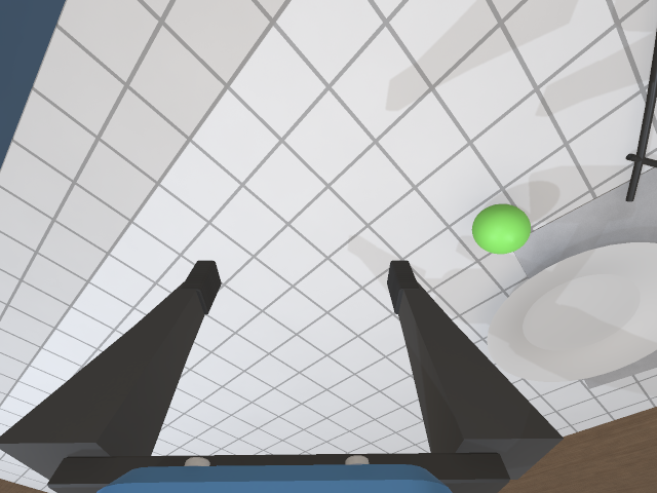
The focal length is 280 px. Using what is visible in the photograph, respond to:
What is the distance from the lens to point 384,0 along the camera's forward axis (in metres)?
0.169

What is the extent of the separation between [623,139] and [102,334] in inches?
20.83

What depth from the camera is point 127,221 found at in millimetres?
251

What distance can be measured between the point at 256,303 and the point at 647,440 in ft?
8.355

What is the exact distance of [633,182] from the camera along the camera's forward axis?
216 mm

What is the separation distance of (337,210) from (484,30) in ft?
0.497

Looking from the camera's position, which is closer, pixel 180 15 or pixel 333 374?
pixel 180 15

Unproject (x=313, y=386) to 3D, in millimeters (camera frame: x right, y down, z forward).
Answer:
(-20, 186, 373)

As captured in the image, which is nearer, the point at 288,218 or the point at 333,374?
the point at 288,218

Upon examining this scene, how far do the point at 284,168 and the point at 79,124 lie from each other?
155 millimetres

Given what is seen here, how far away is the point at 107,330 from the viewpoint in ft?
1.071

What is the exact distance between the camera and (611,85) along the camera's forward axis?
18.8 cm

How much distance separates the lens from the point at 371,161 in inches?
8.61

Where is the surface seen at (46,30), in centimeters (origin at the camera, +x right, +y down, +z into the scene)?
(-22.2, -17.0, 22.2)

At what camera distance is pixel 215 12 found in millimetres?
174

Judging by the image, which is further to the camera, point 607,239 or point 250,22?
point 607,239

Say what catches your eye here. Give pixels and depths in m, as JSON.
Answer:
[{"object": "ball", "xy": [501, 228], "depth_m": 0.206}, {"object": "plate", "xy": [580, 316], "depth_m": 0.290}]

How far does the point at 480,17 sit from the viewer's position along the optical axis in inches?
6.77
